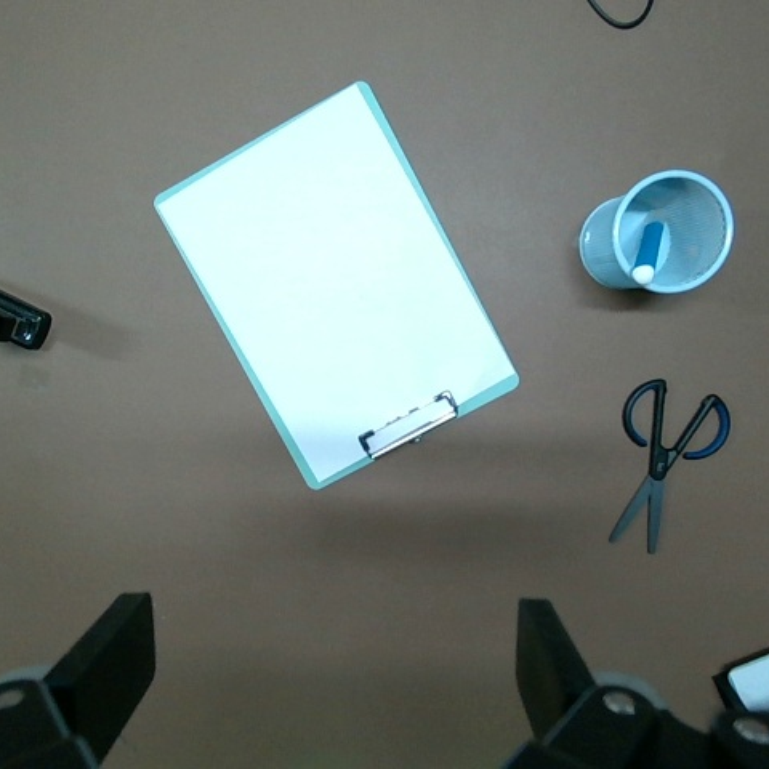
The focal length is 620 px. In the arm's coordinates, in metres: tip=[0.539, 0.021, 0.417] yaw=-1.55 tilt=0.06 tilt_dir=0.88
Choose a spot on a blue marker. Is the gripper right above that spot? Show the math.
Blue marker: pixel (643, 273)
Spot straight below the gripper: (385, 416)
Gap right in the picture ≈ 0.191 m
Gap up in the picture ≈ 0.117 m
Picture right, in the arm's axes = (cos(yaw), sin(yaw)) = (cos(-1.55), sin(-1.55)) = (0.021, -1.000)
Picture up, in the arm's axes = (-sin(yaw), cos(yaw)) = (1.000, 0.021)
Move = gap right × picture right + gap up × picture up = 0.191 × (0.021, -1.000) + 0.117 × (1.000, 0.021) = (0.121, -0.189) m
Goal = tip + move = (0.539, 0.021) + (0.121, -0.189) = (0.660, -0.168) m
Length of the move = √(0.121² + (-0.189)²) = 0.224 m
Lined up (within 0.02 m)? 0.224 ≥ 0.02, so no
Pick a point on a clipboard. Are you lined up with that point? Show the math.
Clipboard: pixel (311, 241)
Spot straight below the gripper: (385, 416)
Gap right in the picture ≈ -0.065 m
Gap up in the picture ≈ 0.161 m
Picture right, in the arm's axes = (cos(yaw), sin(yaw)) = (cos(-1.55), sin(-1.55)) = (0.021, -1.000)
Picture up, in the arm's axes = (-sin(yaw), cos(yaw)) = (1.000, 0.021)
Move = gap right × picture right + gap up × picture up = -0.065 × (0.021, -1.000) + 0.161 × (1.000, 0.021) = (0.160, 0.068) m
Goal = tip + move = (0.539, 0.021) + (0.160, 0.068) = (0.699, 0.089) m
Length of the move = √(0.160² + 0.068²) = 0.174 m
Lined up (within 0.02 m)? 0.174 ≥ 0.02, so no
